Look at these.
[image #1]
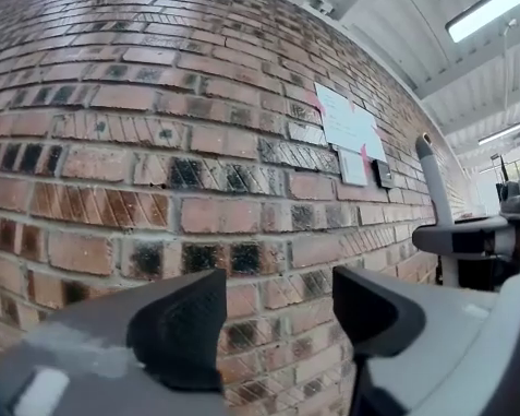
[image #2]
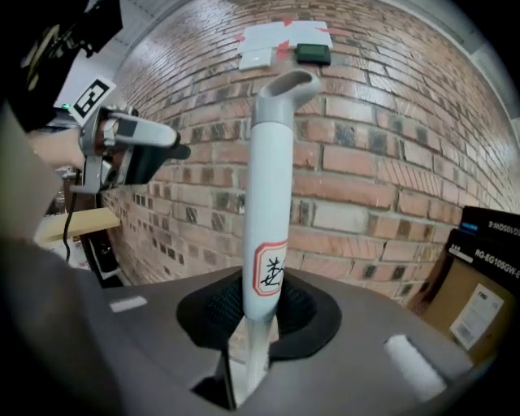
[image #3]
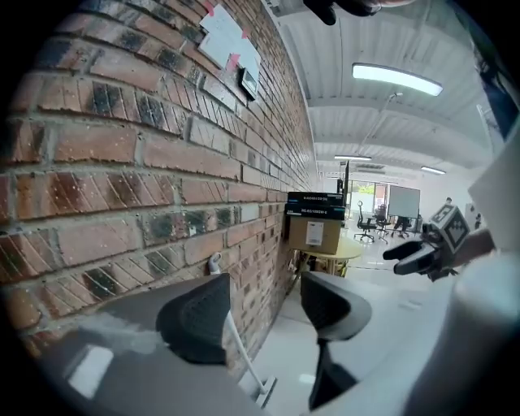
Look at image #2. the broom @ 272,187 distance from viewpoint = 0.065 m
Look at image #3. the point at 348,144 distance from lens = 2.829 m
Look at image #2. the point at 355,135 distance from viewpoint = 0.195 m
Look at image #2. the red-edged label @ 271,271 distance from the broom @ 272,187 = 0.050 m
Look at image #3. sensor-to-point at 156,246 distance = 0.156 m
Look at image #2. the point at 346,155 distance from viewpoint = 0.207 m
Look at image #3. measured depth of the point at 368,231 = 3.076 m
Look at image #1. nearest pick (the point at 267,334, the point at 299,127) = the point at 267,334
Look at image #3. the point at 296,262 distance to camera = 1.516 m
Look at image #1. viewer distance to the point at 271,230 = 0.265 m
